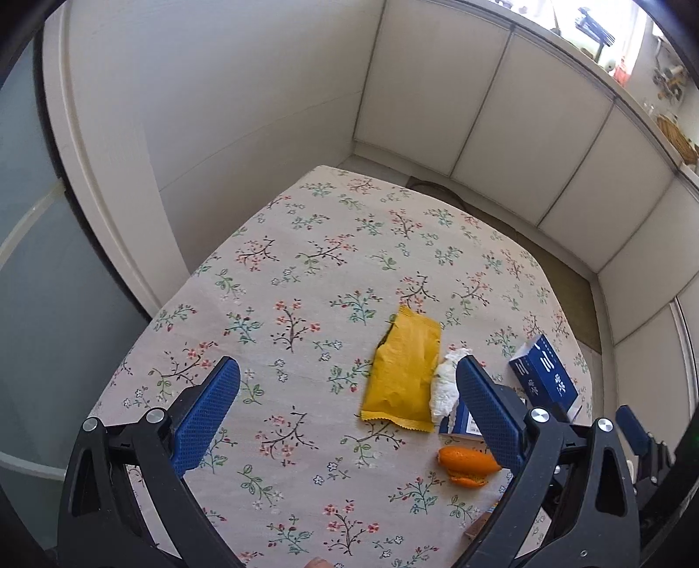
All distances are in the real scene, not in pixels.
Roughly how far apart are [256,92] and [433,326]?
0.489m

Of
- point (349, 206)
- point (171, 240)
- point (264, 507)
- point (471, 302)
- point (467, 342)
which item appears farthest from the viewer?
point (349, 206)

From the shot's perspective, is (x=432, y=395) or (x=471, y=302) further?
(x=471, y=302)

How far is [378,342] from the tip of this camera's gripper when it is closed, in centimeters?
15.6

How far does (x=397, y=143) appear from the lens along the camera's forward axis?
88.5 cm

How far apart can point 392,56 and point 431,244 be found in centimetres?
73.8

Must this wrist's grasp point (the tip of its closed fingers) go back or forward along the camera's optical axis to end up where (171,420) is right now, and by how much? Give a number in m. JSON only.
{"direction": "back", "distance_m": 0.069}

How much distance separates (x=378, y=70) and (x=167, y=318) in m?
0.930

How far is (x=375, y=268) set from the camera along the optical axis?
13.07 inches

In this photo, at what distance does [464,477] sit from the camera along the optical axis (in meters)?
0.195

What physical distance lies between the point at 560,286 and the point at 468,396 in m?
1.057

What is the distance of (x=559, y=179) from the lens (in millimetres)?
675

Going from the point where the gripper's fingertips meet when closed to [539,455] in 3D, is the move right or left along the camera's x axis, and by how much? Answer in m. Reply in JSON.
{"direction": "right", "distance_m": 0.049}

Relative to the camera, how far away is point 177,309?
253 millimetres

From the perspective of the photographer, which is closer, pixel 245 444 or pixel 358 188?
pixel 245 444

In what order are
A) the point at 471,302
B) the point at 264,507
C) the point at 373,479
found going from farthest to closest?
the point at 471,302 > the point at 373,479 > the point at 264,507

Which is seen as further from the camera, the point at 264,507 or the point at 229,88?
the point at 229,88

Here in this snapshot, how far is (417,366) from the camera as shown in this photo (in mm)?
254

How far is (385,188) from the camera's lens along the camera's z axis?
432mm

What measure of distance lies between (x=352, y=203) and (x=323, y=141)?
47.8cm

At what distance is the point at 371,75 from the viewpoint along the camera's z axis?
2.347 feet

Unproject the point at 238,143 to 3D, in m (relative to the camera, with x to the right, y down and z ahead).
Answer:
(-0.208, -0.265, 0.424)

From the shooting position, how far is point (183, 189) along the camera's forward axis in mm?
357

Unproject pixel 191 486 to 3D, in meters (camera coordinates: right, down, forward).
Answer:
(-0.142, 0.181, 0.160)

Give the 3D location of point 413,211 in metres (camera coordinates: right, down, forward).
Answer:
(0.100, -0.116, 0.403)

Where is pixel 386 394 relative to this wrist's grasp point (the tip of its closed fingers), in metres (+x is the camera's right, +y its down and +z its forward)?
(0.035, 0.067, 0.107)

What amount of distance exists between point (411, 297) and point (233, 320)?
205mm
